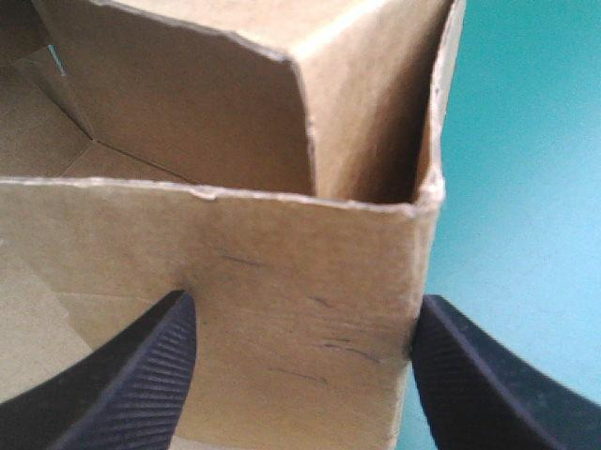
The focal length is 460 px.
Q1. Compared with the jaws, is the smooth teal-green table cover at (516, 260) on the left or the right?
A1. right

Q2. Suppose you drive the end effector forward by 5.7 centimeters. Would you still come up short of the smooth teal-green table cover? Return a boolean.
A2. true

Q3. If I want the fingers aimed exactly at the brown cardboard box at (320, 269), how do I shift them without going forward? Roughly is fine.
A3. 0 centimeters to the right, then 2 centimeters up

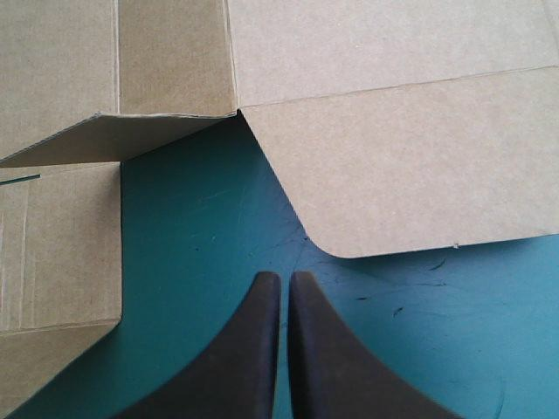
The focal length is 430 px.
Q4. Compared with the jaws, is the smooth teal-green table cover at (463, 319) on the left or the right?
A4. right

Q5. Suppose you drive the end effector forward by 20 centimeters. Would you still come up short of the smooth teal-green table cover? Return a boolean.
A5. false

